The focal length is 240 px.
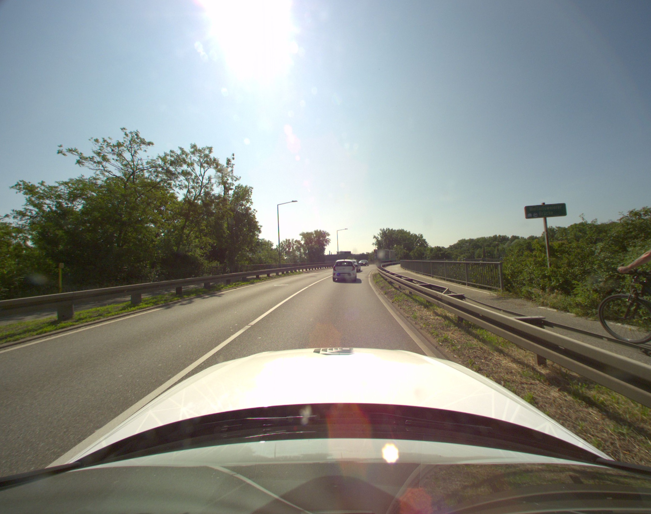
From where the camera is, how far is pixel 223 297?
9540mm

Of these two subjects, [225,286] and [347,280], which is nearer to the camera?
[225,286]

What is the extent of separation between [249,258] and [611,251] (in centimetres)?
2926

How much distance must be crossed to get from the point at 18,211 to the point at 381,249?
50.1 metres

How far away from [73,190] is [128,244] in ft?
10.4

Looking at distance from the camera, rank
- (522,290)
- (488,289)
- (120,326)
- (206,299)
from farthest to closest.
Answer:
(206,299) → (488,289) → (522,290) → (120,326)

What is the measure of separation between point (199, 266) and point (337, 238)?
41977mm

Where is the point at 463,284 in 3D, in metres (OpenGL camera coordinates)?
(5.68, -1.22, -10.37)

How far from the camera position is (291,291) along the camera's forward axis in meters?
11.1

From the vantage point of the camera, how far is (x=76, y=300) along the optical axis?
603cm

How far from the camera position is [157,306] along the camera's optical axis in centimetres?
781

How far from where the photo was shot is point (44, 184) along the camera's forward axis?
37.7 ft

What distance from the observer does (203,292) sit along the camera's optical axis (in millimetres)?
10592

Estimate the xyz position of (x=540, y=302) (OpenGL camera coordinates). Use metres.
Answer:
(5.22, -1.14, -6.05)

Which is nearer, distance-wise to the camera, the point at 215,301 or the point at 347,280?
the point at 215,301

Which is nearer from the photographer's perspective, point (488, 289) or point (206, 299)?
point (488, 289)

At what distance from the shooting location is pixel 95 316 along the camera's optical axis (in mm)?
6059

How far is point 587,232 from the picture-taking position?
6.13 metres

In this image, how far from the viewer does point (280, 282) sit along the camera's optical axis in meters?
15.8

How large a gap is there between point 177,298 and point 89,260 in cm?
485

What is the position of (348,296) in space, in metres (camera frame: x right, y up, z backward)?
(0.74, -1.61, -9.62)

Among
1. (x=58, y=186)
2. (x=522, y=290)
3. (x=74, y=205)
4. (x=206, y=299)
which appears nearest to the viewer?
(x=522, y=290)

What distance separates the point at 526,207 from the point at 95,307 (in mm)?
12432
